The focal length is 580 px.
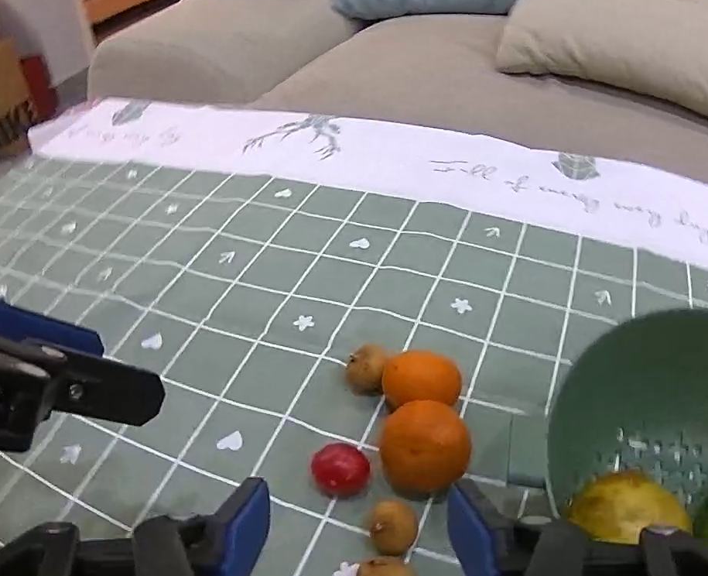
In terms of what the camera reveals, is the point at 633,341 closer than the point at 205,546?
No

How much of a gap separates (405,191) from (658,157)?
292 millimetres

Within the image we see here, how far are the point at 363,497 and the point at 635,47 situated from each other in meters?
0.633

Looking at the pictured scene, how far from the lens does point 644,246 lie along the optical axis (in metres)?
0.439

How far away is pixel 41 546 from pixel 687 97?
0.752 meters

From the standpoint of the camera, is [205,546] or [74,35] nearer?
[205,546]

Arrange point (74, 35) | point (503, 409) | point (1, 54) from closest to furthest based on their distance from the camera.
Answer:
point (503, 409) < point (1, 54) < point (74, 35)

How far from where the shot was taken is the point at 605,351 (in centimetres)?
25.6

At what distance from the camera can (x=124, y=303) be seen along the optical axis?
0.419 metres

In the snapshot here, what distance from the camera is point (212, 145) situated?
62.0 centimetres

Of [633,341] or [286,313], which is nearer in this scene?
[633,341]

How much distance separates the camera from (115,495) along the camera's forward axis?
0.968 feet

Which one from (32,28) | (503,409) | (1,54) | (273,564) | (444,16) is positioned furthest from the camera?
(32,28)

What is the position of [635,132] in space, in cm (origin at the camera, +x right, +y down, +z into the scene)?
(31.8, -18.6, 59.2)

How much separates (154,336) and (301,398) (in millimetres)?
124

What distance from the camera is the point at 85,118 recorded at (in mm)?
737

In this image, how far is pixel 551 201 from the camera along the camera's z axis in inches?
19.42

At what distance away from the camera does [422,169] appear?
1.783ft

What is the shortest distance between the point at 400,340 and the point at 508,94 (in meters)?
0.431

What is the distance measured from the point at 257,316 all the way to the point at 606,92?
53.8cm

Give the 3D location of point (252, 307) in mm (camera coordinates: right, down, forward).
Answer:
(-72, 13, 407)

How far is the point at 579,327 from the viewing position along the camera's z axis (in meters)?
0.371

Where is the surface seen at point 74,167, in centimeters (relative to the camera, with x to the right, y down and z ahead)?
(-33.1, -15.0, 62.6)
